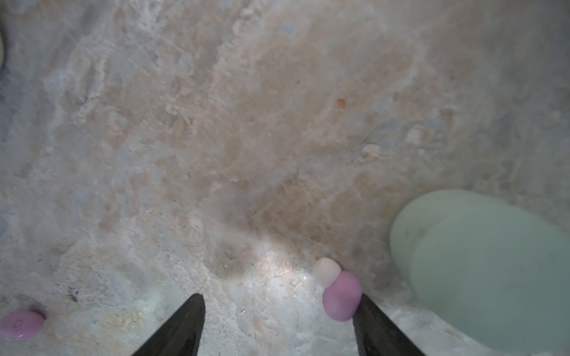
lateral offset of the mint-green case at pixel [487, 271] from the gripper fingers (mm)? right 67mm
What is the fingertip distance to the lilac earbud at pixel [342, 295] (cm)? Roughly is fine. approx. 3cm
